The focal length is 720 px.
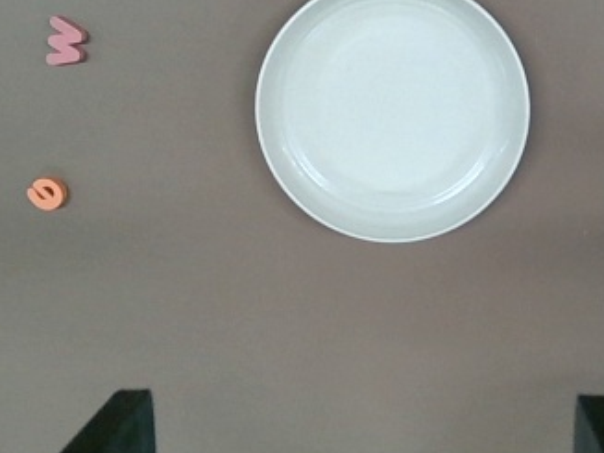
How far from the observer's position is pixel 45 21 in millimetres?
546

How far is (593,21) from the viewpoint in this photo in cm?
48.6

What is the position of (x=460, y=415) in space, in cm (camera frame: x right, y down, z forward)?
(13.8, 16.2, 62.1)

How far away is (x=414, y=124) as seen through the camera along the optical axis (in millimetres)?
530

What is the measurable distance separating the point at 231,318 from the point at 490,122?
266mm

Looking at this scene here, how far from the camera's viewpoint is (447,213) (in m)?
0.541

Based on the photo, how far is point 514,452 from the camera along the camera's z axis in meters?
0.627

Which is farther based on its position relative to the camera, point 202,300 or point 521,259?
point 202,300

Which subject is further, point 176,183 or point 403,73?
point 176,183

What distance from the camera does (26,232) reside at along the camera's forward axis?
61.2 cm

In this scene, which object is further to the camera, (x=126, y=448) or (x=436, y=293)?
(x=436, y=293)

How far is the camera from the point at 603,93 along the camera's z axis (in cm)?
50.4

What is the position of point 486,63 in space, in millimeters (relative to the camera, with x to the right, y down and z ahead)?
(134, -118, 501)

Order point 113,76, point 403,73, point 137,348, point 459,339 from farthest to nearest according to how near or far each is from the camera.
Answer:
point 137,348 > point 459,339 > point 113,76 > point 403,73

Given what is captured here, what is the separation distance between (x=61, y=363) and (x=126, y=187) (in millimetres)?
171

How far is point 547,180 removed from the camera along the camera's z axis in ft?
1.754

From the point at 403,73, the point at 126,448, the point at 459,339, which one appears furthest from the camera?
the point at 459,339

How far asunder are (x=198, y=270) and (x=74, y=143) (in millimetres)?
137

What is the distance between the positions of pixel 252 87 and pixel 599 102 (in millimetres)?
262

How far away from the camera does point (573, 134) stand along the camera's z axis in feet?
1.702

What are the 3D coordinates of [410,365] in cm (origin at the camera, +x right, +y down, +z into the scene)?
(9.3, 11.6, 61.0)

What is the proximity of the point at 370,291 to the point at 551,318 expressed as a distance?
0.151 m

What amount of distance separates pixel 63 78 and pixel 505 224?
0.355 meters
